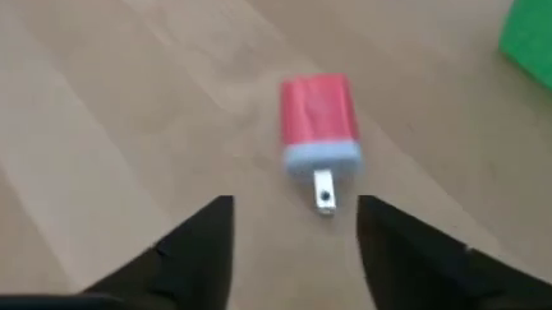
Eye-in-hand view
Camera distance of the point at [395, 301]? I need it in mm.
85mm.
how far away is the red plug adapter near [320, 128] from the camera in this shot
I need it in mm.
152mm.
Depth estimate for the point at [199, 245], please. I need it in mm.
75mm.
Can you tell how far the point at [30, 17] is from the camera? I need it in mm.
212mm.
